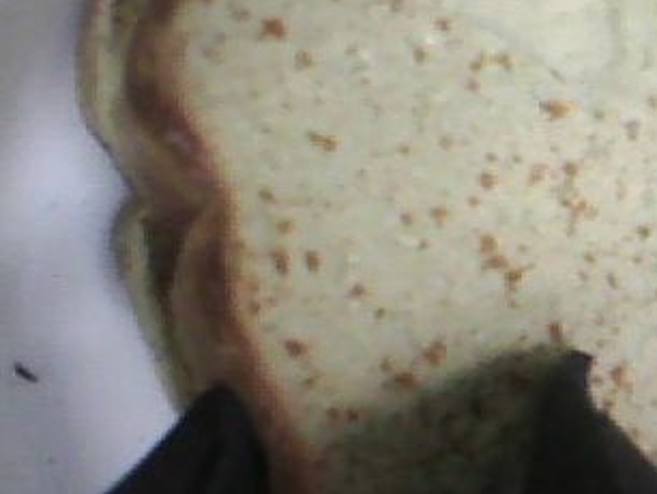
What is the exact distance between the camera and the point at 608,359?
12.6 centimetres

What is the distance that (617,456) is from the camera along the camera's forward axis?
10.2 cm

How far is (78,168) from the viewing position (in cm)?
14.2

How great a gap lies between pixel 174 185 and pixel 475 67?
37 millimetres

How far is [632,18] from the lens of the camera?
0.127 metres

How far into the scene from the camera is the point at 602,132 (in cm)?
12.5

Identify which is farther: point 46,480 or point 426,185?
point 46,480

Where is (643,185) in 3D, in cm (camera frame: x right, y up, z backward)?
(3.9, 0.8, -12.7)

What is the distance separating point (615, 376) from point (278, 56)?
55 millimetres

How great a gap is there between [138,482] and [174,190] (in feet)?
0.121

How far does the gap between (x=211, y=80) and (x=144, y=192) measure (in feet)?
0.064

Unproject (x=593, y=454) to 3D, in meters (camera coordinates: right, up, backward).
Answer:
(0.027, -0.021, -0.104)

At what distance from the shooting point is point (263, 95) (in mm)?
118

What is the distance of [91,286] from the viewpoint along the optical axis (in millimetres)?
144

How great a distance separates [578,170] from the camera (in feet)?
0.408

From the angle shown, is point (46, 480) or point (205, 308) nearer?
point (205, 308)

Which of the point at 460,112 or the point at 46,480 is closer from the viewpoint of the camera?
the point at 460,112

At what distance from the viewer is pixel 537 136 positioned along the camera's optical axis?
12.3 cm

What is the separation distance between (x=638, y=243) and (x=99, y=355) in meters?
0.072

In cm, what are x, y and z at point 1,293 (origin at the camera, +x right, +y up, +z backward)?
(-4.2, -0.6, -13.9)
